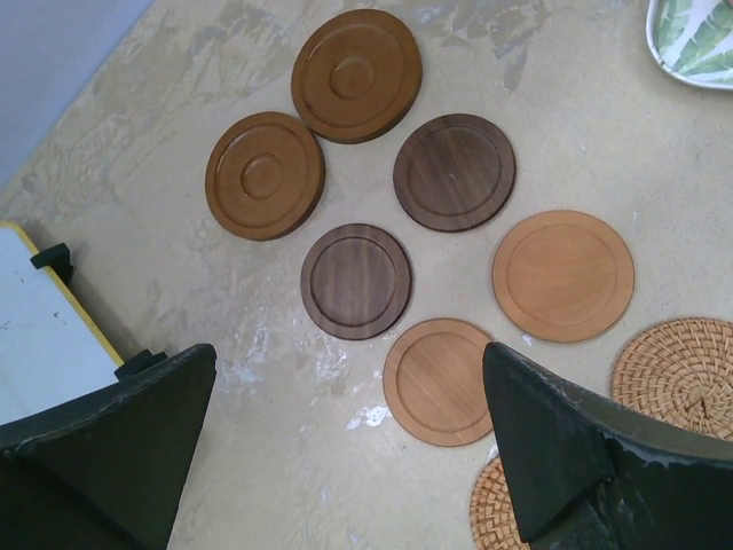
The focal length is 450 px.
How much lateral travel brings the tool tip in line with the leaf-patterned tray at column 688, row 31?
a: 0.220 metres to the right b: 0.220 metres to the left
=> a: 0.220 metres to the right
Is the woven rattan coaster at column 672, row 372 less than 0.5 metres from the gripper's fingertips?
a: No b: Yes
=> b: Yes
From the fingertips, how far forward (along the gripper axis) is the leaf-patterned tray?
a: 0.236 metres b: 0.050 metres c: 0.083 metres d: 0.140 metres
=> a: 0.236 metres
